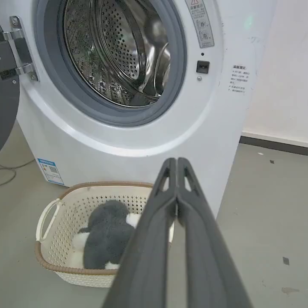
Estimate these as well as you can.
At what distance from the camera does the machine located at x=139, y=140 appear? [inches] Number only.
21.6
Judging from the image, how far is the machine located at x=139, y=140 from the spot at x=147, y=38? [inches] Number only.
17.2
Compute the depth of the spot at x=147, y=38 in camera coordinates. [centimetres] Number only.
75.6
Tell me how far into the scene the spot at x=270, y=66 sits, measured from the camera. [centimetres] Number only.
76.7
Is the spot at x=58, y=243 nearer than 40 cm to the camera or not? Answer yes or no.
no
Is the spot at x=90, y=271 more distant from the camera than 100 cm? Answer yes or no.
no
